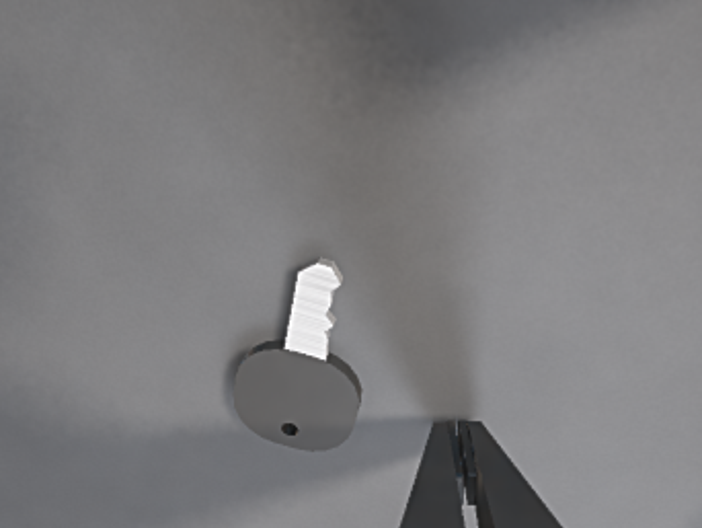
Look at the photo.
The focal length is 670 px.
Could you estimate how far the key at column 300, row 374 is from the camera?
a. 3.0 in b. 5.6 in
b
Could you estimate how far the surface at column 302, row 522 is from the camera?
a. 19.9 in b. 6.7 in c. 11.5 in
b
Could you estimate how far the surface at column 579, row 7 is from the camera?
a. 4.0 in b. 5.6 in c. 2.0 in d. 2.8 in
a
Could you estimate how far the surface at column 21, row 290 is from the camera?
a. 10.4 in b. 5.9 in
b
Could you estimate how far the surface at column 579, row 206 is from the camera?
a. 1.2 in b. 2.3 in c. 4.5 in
c
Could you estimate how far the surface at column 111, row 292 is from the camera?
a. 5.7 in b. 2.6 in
a
